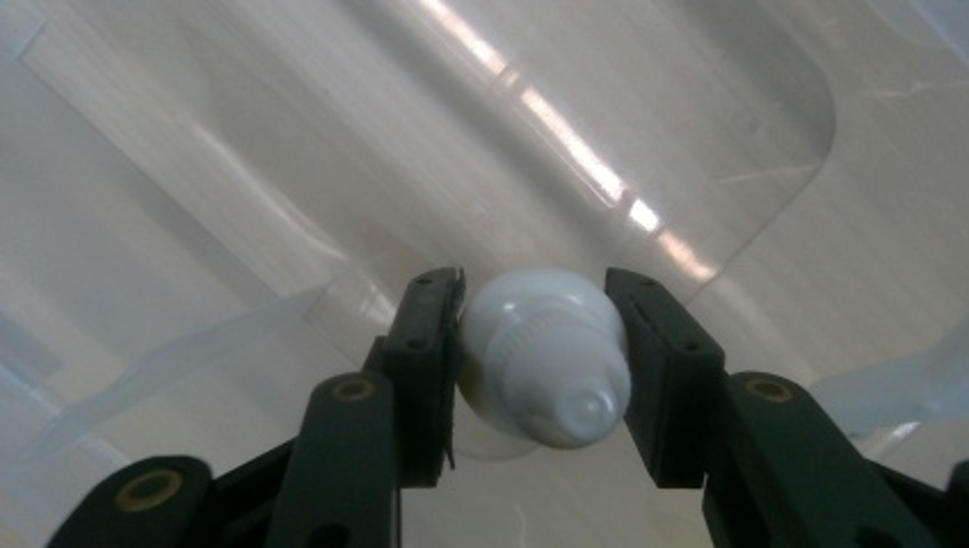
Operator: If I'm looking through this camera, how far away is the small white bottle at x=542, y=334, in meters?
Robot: 0.075 m
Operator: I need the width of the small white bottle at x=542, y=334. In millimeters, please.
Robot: 26 mm
